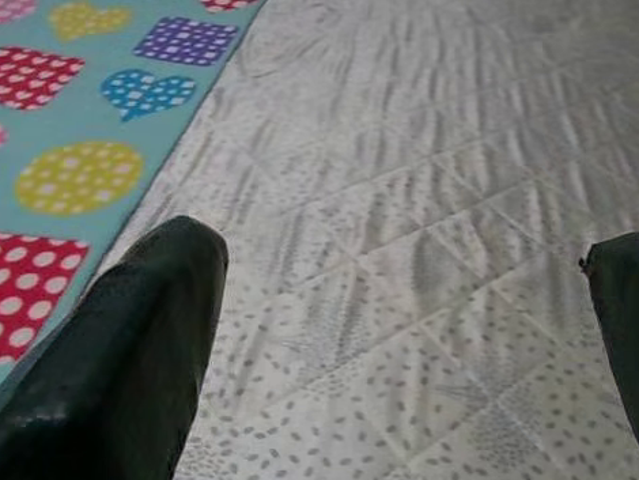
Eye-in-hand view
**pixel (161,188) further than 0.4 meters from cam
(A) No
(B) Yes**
B

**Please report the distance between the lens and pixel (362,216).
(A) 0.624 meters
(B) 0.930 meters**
A

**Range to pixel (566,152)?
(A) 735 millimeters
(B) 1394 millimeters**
A

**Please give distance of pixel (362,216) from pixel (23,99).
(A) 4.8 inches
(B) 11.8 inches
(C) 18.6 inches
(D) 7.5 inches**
C

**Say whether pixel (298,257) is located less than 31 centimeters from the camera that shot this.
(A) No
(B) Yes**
A

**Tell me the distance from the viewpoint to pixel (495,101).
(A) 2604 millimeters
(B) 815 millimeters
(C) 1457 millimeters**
B

